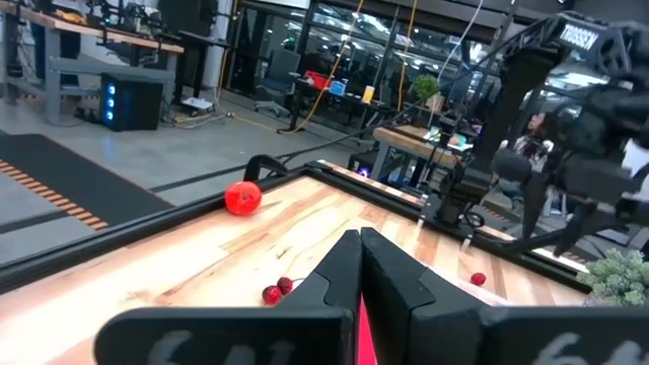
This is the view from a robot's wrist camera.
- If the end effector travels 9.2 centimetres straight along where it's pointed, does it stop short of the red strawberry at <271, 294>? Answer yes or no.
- yes
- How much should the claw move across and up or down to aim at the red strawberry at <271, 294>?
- left 7.8 centimetres, down 20.1 centimetres
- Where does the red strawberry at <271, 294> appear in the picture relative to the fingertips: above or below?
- below
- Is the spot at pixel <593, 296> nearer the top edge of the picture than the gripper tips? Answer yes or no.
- no
